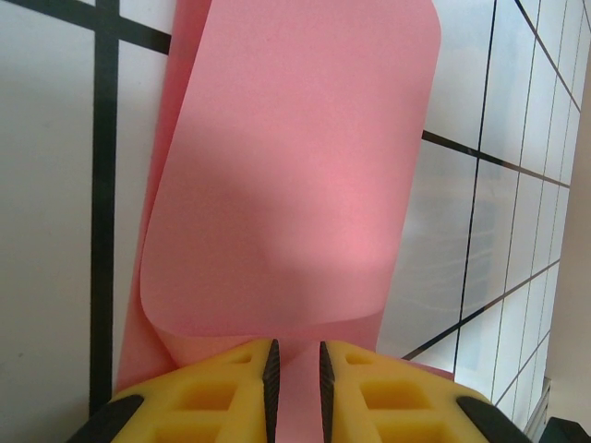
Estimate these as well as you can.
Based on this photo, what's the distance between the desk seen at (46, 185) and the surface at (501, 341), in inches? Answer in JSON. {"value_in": 13.4}
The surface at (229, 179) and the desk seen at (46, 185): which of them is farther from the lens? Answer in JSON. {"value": "surface at (229, 179)"}
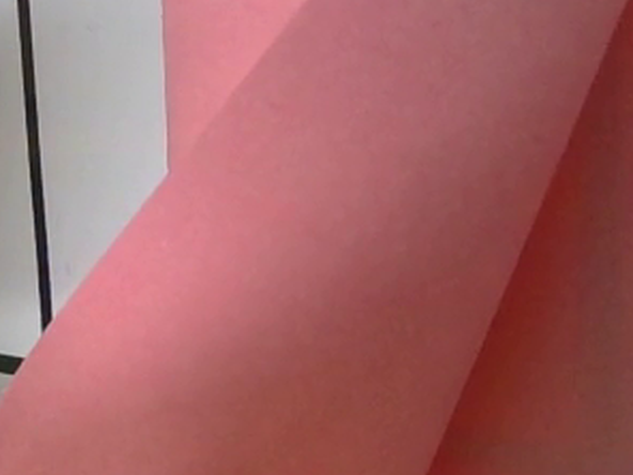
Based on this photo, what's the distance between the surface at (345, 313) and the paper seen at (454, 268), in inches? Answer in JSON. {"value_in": 0.5}
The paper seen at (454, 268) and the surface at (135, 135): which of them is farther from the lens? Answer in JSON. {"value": "surface at (135, 135)"}
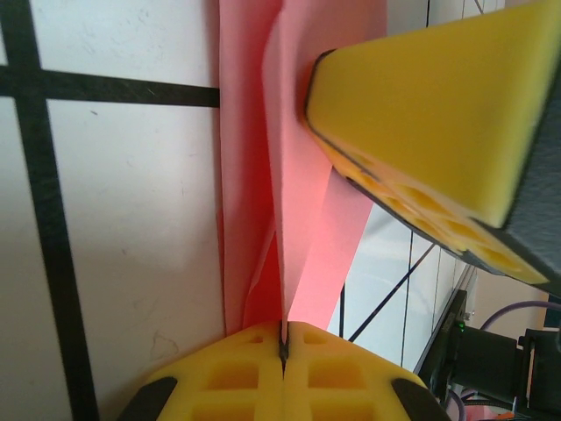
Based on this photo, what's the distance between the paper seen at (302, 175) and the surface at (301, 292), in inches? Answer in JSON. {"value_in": 1.6}
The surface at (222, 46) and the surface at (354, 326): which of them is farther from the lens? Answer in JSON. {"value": "surface at (354, 326)"}
